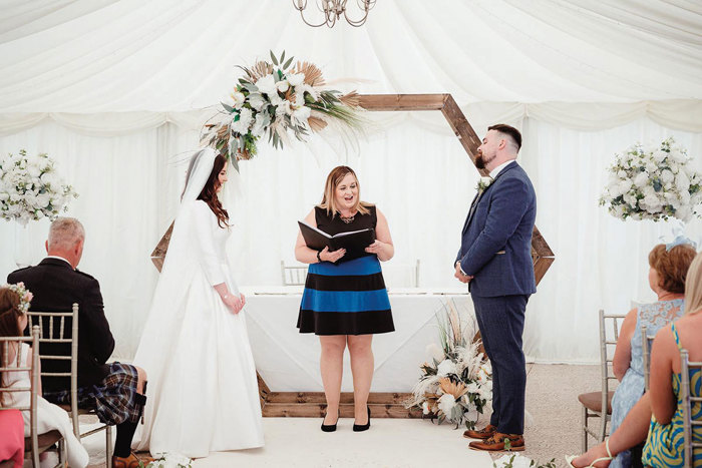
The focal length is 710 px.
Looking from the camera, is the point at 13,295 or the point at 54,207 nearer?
the point at 13,295

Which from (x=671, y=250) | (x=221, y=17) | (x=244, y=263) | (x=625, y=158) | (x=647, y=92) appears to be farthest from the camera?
(x=244, y=263)

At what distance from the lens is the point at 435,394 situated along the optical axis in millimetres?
4453

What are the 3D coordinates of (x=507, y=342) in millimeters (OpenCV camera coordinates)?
(820, 566, 3736)

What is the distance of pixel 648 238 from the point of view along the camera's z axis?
6.96 m

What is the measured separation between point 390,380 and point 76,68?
11.4 ft

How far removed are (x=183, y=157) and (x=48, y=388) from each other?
4359 mm

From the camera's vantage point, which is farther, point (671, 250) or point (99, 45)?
point (99, 45)

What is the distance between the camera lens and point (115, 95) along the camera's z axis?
20.9 feet

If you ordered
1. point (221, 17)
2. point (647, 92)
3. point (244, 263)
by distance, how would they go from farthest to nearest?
point (244, 263)
point (647, 92)
point (221, 17)

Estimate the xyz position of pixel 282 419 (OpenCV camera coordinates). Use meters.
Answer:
(-0.44, 1.20, 4.61)

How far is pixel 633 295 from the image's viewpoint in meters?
7.05

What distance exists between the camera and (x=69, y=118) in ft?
23.7

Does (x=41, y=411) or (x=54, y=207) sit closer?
(x=41, y=411)

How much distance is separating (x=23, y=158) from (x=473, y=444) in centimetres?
335

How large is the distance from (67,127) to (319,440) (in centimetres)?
475

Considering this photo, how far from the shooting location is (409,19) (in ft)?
17.0

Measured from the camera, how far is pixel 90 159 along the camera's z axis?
739 cm

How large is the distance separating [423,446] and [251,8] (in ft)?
10.7

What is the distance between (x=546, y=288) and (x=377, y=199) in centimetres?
189

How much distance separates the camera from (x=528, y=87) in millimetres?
6312

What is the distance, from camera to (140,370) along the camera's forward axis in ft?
11.3

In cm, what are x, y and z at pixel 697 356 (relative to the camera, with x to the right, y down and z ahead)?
(102, 36, 211)
